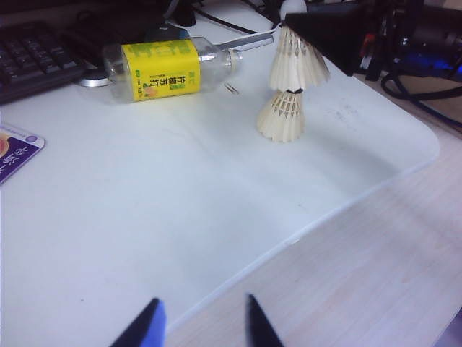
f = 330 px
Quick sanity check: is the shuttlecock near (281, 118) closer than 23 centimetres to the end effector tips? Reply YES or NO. NO
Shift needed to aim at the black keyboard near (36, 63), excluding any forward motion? Move 23.0 centimetres left and 0.6 centimetres up to align with the black keyboard.
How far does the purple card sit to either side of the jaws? 21.4 centimetres left or so.
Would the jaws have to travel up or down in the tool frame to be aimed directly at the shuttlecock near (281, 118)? To aim directly at the shuttlecock near (281, 118), the end effector must shift, in its own frame, down.
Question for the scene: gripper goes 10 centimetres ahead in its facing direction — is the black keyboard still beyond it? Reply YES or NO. YES
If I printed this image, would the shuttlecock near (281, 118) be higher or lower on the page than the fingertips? In the image, the shuttlecock near (281, 118) appears higher than the fingertips.
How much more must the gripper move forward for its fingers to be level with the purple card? About 24.1 centimetres, forward only.
